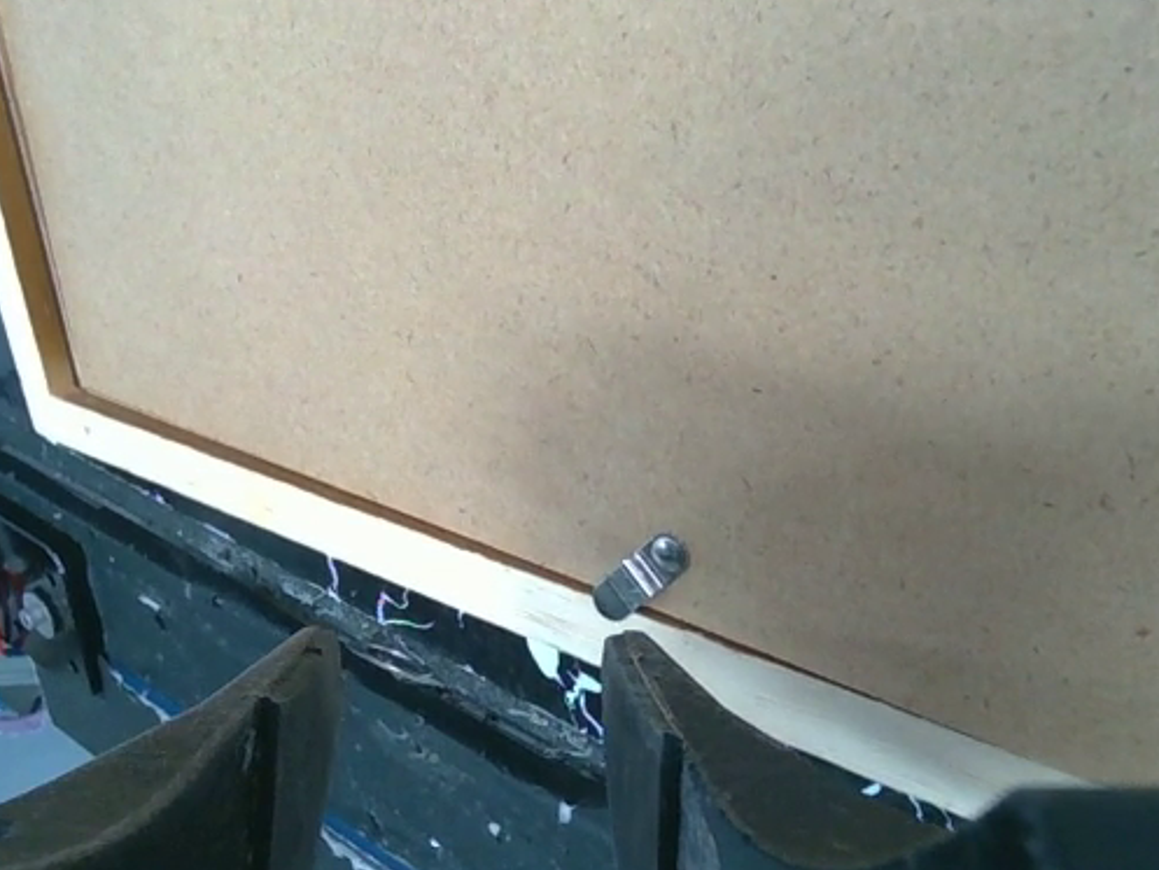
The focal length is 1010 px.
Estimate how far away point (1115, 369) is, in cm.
11.9
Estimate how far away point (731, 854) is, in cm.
6.7
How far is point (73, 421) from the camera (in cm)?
27.2
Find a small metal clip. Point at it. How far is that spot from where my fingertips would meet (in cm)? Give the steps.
Where the fingertips would meet: pixel (463, 654), depth ≈ 14.9 cm
Small metal clip: pixel (656, 565), depth ≈ 16.8 cm
Ahead = object depth - fingertip depth = 16.8 - 14.9 = 1.9 cm
Right of the fingertips ≈ 3.1 cm
Down from the fingertips ≈ -1.2 cm
Total distance = √(ahead² + right² + down²) = √(1.9² + 3.1² + (-1.2)²) = 3.8 cm
